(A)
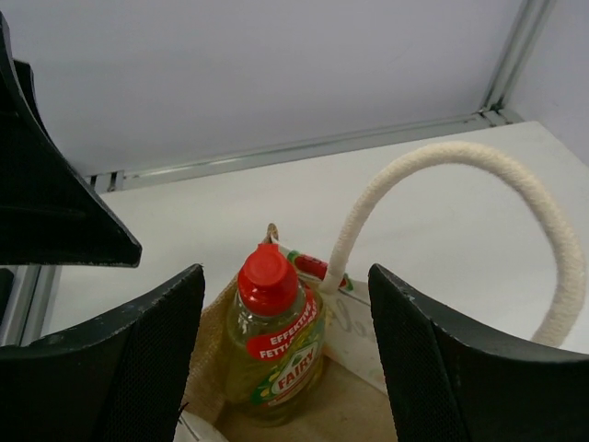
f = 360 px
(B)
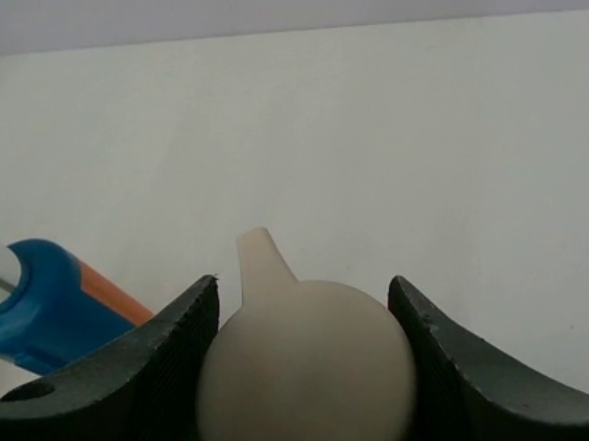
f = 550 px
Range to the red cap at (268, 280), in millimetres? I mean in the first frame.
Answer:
~163 millimetres
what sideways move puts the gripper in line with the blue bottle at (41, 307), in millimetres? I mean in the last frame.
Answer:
left 116 millimetres
